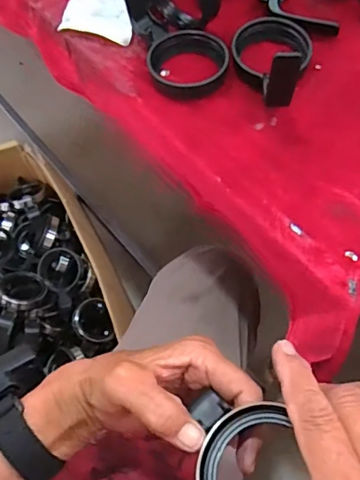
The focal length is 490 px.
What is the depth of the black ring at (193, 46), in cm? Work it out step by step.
Opposite edges: (146, 63), (228, 63)
Real size: about 7.4 cm
Apparent size = 228 - 146 = 82 px
Depth = focal length * real size / apparent size = 490 * 7.4 / 82 = 44.2 cm
